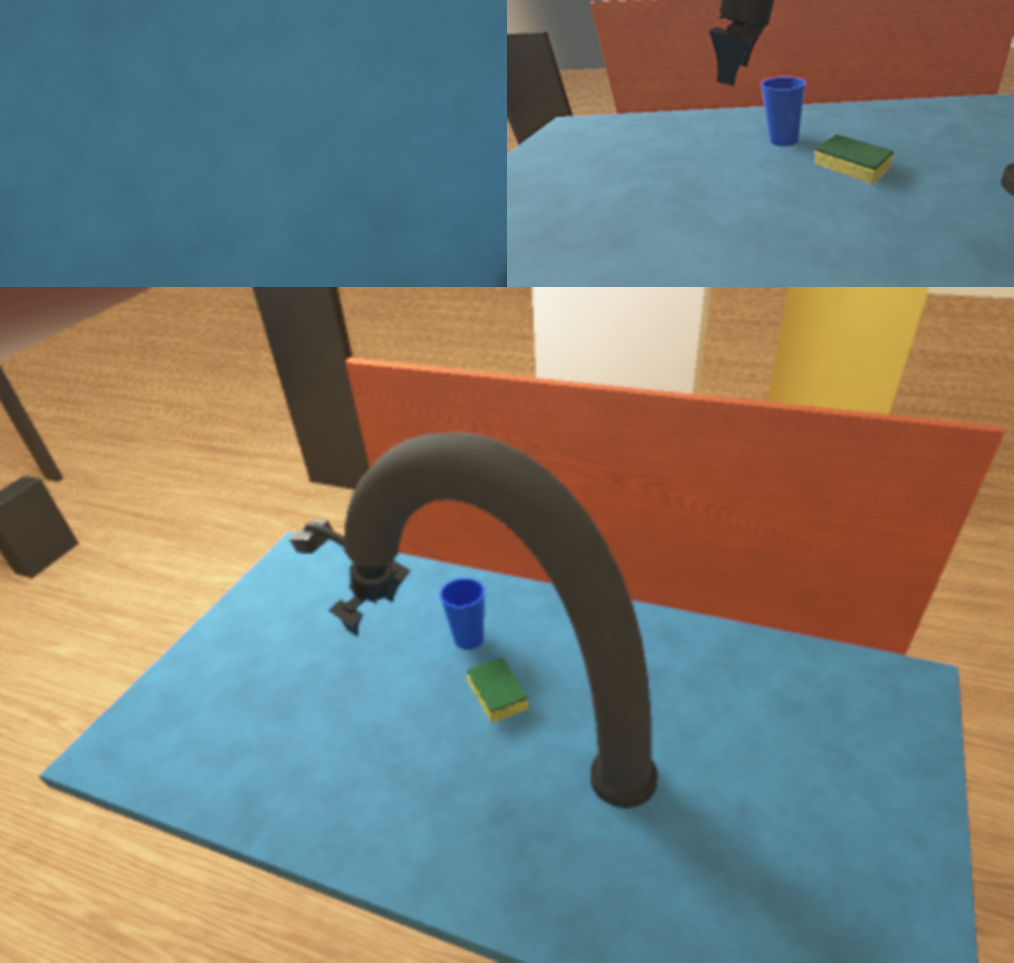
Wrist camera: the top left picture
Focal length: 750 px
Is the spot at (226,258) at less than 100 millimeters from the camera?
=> no
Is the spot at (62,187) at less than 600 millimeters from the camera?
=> yes
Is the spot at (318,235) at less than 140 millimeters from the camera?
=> no
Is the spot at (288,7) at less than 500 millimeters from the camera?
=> yes
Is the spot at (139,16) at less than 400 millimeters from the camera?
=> yes
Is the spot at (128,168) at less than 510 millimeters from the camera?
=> yes
